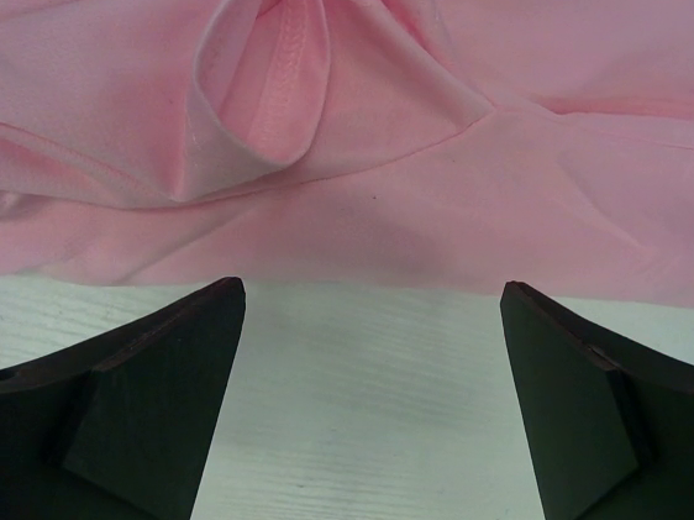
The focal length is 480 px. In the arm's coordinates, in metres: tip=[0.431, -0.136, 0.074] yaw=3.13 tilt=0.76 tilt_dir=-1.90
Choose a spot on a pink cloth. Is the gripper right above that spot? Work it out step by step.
Pink cloth: at (494, 179)
Going straight down, the gripper lands at: (342, 257)
Offset right in the image ~ 0.066 m
Offset up in the image ~ 0.031 m
Image right, in the arm's axes = (cos(yaw), sin(yaw)) = (cos(3.13), sin(3.13)) = (-1.000, 0.012)
Image up, in the arm's axes = (-sin(yaw), cos(yaw)) = (-0.012, -1.000)
Move = offset right * image right + offset up * image up = 0.066 * (-1.000, 0.012) + 0.031 * (-0.012, -1.000) = (-0.066, -0.030) m
New position = tip + move = (0.431, -0.136) + (-0.066, -0.030) = (0.365, -0.166) m
Distance to move = sqrt((-0.066)**2 + (-0.030)**2) = 0.072 m
Lined up (within 0.02 m)? 0.072 >= 0.02, so no
